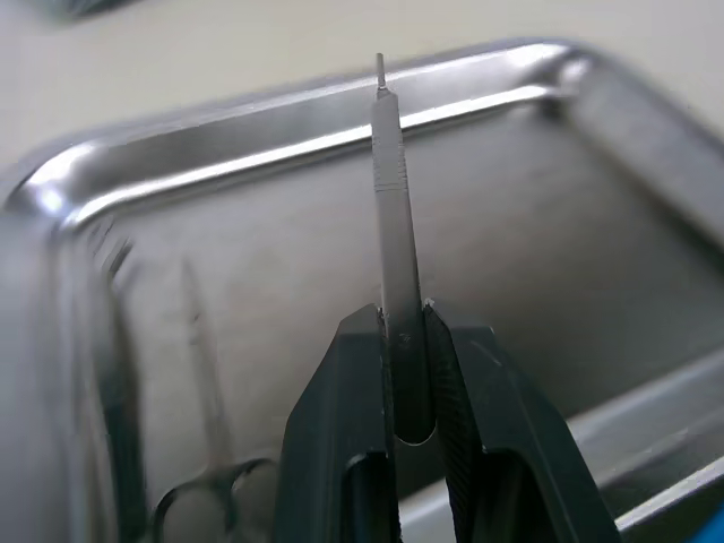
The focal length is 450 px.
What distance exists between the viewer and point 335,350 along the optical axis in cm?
7.6

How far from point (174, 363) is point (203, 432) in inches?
1.19

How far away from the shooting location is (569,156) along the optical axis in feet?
0.74

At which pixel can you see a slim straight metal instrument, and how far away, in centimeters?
(391, 170), 11.3 centimeters

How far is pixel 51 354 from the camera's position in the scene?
15.7cm

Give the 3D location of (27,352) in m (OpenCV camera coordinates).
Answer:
(-0.119, 0.030, 0.155)

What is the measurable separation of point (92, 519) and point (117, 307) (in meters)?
0.08

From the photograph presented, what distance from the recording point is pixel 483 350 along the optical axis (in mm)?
72

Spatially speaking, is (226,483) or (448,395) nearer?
(448,395)

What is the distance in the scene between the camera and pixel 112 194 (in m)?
0.21

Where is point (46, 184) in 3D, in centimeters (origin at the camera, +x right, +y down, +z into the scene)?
(-14.1, -3.7, 19.4)

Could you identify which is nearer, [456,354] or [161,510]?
[456,354]

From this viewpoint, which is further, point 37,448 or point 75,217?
point 75,217

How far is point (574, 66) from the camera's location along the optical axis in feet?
0.79

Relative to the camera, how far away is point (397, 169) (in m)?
0.11

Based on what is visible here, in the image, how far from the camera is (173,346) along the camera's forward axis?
0.17 meters

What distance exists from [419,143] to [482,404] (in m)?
0.18

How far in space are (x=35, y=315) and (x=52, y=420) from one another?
0.04 meters
